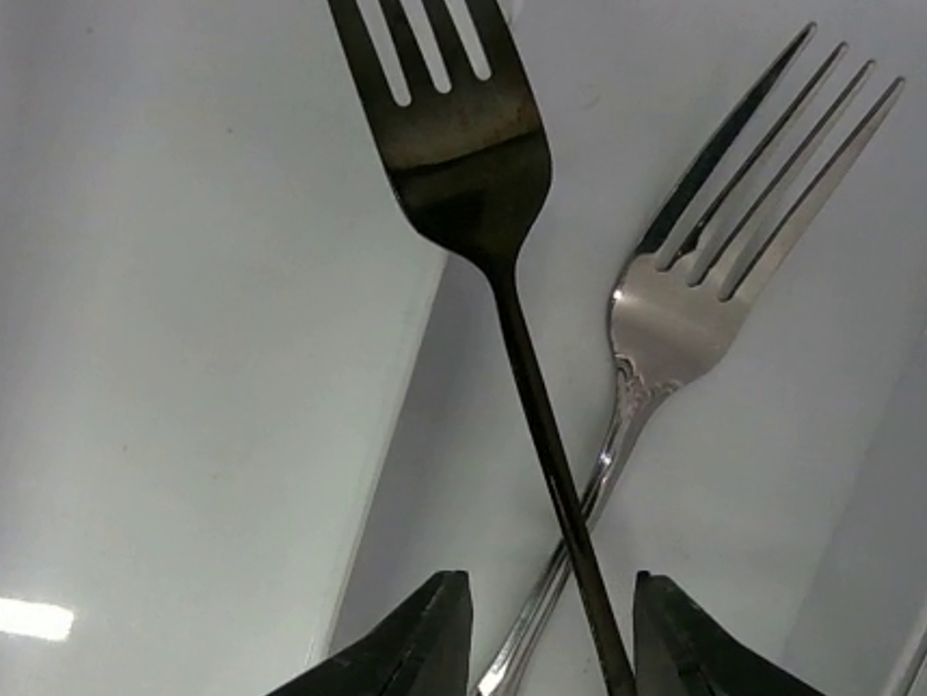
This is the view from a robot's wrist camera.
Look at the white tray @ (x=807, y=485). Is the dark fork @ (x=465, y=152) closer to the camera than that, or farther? Closer
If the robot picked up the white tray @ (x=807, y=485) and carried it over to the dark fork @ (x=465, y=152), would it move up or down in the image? Up
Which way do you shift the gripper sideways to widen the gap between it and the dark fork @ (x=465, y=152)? Right
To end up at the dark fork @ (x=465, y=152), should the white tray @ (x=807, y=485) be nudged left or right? Left
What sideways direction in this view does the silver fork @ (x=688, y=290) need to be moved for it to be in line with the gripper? Left
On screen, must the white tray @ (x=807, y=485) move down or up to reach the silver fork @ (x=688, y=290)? Up
